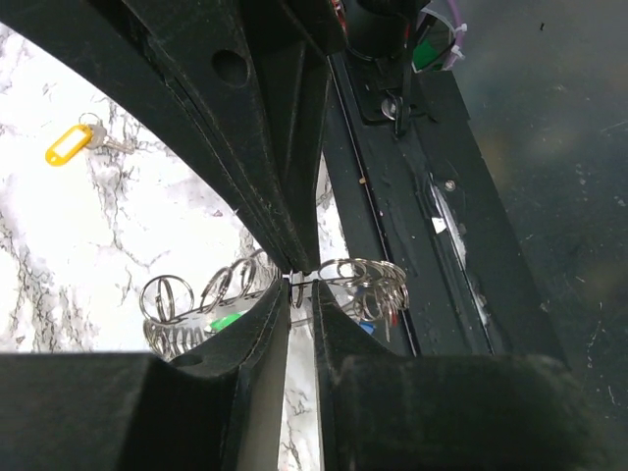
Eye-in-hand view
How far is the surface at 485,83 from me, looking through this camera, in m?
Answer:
0.422 m
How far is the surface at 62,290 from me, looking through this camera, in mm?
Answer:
315 mm
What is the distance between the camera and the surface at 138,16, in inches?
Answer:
3.1 in
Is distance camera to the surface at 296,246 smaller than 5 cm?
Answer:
no
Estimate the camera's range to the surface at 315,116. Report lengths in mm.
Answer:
143 mm
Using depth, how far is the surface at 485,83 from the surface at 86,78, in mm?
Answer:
431 mm
